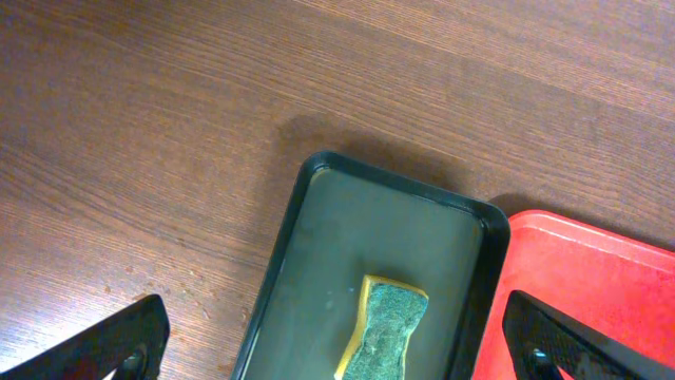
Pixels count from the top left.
Could you work out the distance between the point at (430, 133) and the point at (627, 22)?
Options: 257 mm | 164 mm
Answer: 257 mm
How far is the point at (89, 60) from where the picture was taken?
Options: 76 mm | 339 mm | 36 mm | 160 mm
Answer: 339 mm
How far from the camera would you say the point at (271, 270) is?
Options: 129 mm | 306 mm | 199 mm
Answer: 306 mm
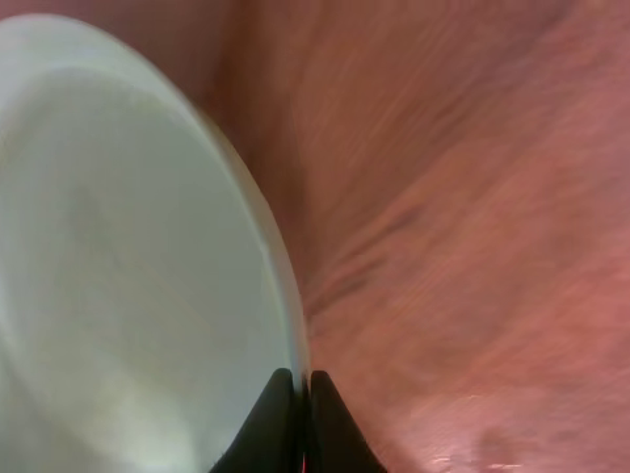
Could you work out the distance between the point at (387, 59) and the point at (587, 221)?
Options: 361 mm | 194 mm | 105 mm | 56 mm
Answer: 105 mm
How far is the point at (500, 432) from where the picture was taken?
Options: 215 mm | 334 mm
Answer: 215 mm
How far from the camera would you say the point at (587, 221) is?
Options: 120 mm | 169 mm
Answer: 169 mm
